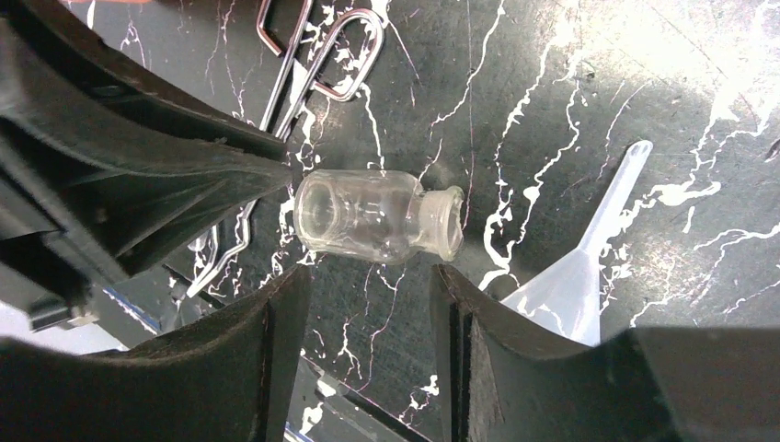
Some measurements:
Hey, is the hand aimed at the funnel to within about 5 centimetres? True or false?
False
Distance from the jaw tips to the funnel along the approach axis, in cm?
1.2 centimetres ahead.
